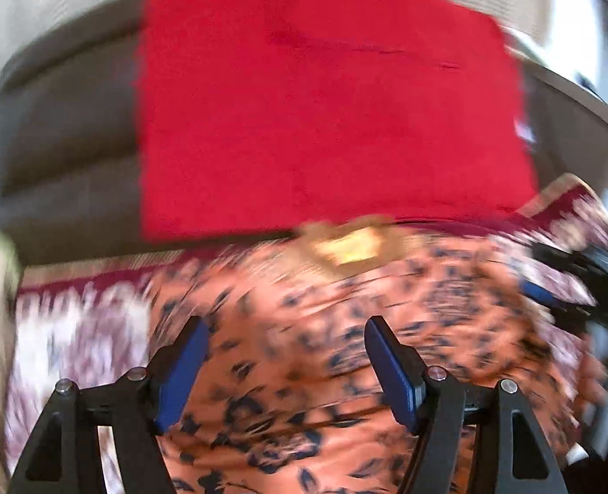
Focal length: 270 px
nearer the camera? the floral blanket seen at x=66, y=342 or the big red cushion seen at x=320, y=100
The floral blanket.
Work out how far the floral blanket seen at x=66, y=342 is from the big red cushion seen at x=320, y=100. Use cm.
About 50.2cm.
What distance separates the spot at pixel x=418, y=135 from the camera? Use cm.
About 41.6cm.
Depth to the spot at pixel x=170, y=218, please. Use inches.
About 14.1in.
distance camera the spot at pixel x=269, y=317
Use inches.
About 10.5in.
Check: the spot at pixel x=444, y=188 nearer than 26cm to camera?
No.
